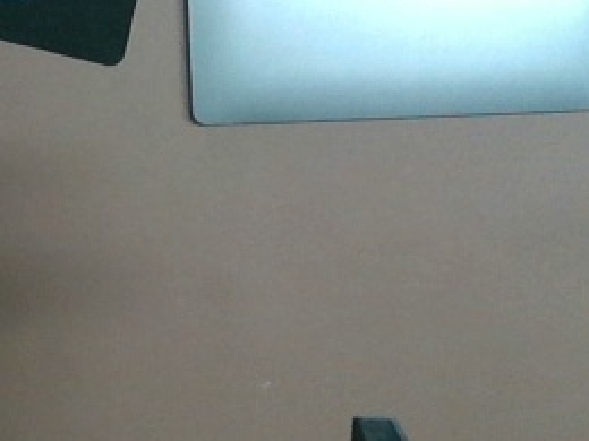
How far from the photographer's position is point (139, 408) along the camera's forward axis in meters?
0.675

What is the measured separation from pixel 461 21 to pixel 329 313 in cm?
23.0

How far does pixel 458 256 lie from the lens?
2.204ft

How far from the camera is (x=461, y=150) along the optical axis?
65.0 centimetres

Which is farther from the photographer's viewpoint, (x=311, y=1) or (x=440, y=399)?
(x=440, y=399)

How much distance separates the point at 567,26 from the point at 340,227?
0.210 meters

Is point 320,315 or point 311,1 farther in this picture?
point 320,315

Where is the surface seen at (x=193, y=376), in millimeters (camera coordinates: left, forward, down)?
(77, 673, 116)

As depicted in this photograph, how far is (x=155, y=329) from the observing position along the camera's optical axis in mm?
660

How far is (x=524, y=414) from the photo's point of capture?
2.335 ft

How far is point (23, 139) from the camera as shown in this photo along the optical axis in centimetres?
60.9

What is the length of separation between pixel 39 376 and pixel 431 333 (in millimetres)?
293

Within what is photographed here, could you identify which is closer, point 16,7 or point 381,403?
point 16,7

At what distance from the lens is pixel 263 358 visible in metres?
0.676

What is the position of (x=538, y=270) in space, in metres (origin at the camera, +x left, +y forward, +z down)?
(-0.173, 0.682, 0.033)

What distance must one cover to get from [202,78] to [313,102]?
80mm

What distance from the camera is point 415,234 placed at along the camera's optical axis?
26.12 inches

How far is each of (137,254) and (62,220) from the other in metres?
0.060

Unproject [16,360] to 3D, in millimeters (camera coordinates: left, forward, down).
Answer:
(209, 653, 106)

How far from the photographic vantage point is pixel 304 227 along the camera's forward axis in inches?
25.67

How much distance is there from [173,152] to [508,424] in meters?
0.325

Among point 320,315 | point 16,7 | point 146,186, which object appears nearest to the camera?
point 16,7

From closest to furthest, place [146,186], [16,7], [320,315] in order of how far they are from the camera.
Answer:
[16,7]
[146,186]
[320,315]
